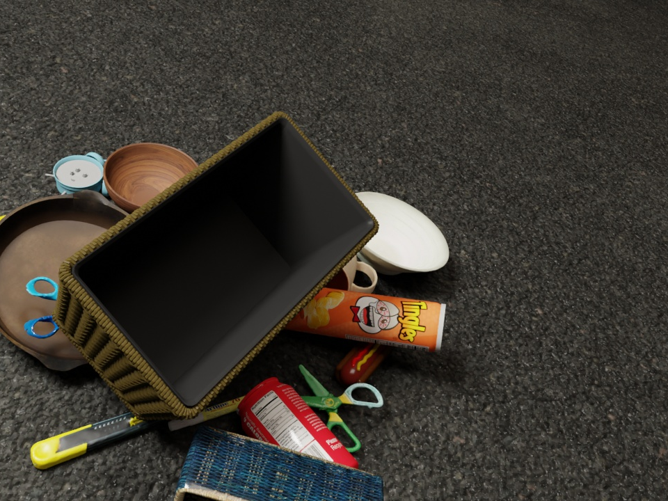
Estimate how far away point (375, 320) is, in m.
0.80
